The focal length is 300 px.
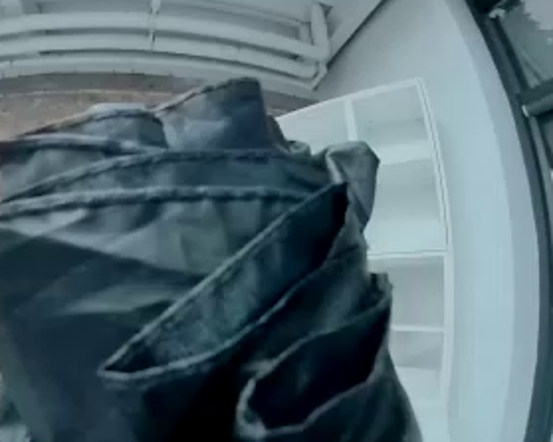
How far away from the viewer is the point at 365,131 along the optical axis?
142.8 cm

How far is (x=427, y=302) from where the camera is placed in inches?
45.62

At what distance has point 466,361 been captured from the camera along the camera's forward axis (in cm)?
93.3

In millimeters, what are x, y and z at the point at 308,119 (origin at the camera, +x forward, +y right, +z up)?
(1386, 144, 443)

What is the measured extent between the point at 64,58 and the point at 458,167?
200.2 centimetres

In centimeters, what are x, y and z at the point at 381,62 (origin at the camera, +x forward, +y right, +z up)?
(162.5, 56.5, 84.7)

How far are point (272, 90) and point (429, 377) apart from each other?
1.92 metres

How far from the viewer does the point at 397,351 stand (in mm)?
1245

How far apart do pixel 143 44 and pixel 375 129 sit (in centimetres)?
126.7

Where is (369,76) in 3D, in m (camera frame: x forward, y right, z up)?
(1.697, 0.517, 0.797)

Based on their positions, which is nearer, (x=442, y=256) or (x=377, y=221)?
(x=442, y=256)

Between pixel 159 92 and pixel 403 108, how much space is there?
135.7 cm

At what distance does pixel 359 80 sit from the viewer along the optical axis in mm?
1774

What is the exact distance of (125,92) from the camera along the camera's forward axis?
171.6cm

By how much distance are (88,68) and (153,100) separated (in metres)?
0.45

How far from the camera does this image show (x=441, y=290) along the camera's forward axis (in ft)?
3.69

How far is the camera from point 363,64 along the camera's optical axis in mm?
1755

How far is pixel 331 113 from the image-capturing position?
133.7 centimetres

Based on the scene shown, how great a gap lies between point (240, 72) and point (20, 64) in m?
1.30
